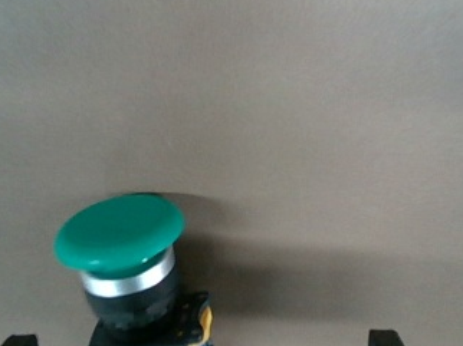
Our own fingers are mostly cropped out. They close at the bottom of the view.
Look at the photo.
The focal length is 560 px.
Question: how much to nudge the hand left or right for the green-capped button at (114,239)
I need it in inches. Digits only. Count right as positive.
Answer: -1.1

